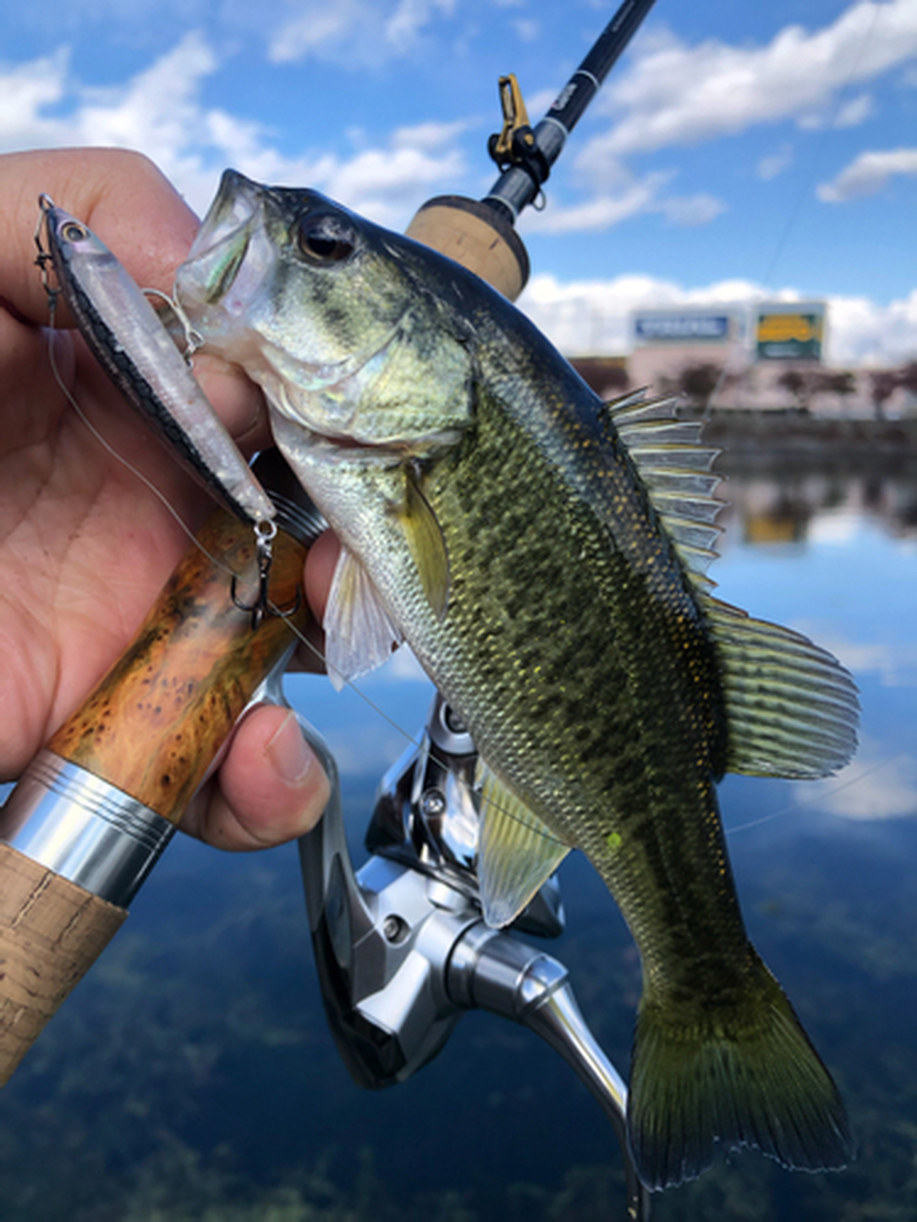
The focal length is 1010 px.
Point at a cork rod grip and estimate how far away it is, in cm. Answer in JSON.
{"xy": [475, 240], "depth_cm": 20.5}
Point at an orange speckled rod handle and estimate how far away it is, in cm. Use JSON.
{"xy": [187, 673], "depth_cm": 15.6}
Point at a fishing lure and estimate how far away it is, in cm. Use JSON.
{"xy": [147, 362], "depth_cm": 12.7}
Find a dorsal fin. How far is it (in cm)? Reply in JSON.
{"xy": [673, 475], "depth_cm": 16.0}
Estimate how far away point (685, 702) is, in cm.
15.9
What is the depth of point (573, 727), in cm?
15.5
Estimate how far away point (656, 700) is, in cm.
15.6
